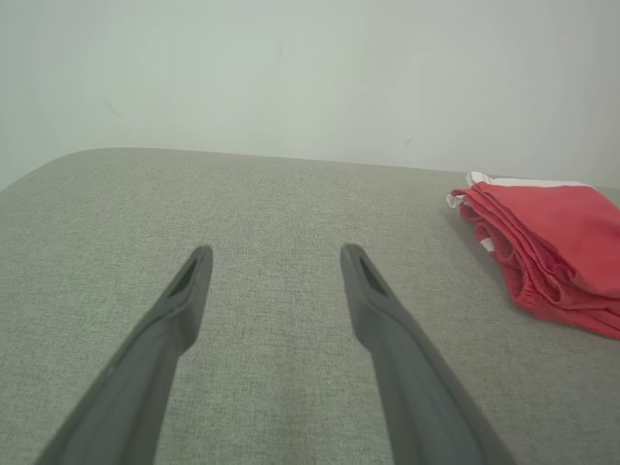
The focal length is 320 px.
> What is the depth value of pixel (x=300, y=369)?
18.9 cm.
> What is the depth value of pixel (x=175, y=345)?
7.6 cm.
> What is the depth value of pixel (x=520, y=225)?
27.1 cm.
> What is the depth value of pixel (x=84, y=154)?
42.6 cm.
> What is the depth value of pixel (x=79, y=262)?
23.1 cm.
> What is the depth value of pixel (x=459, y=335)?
22.5 cm.
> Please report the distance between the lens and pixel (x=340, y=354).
20.1 cm.
